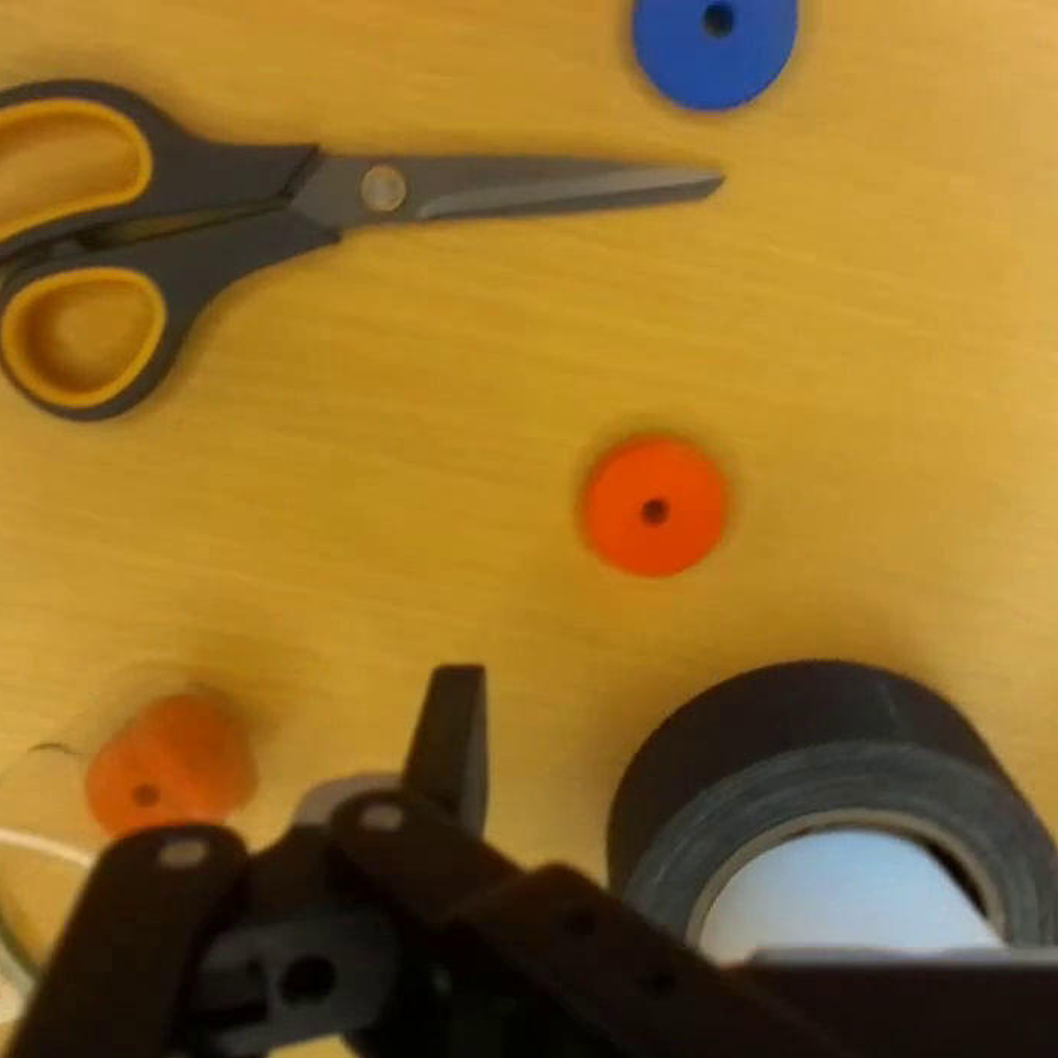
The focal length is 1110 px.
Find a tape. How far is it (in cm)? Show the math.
Position in the image: (812, 746)
Edges: (614, 801), (1027, 803)
Size in pixels = sqrt((1027 - 614)^2 + (803 - 801)^2) = 413 px
Physical size: about 10.9 cm
Distance = focal length * physical size / size in pixels = 1110 * 10.9 / 413 = 29.3 cm
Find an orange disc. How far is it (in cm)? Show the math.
Position in the image: (658, 495)
Edges: (583, 506), (726, 506)
Size in pixels = 726 - 583 = 143 px
Physical size: about 3.7 cm
Distance = focal length * physical size / size in pixels = 1110 * 3.7 / 143 = 28.7 cm
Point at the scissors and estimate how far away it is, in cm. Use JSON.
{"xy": [205, 210], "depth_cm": 26.8}
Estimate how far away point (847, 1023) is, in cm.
8.8
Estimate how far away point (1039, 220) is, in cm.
27.8
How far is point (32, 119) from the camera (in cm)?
26.0
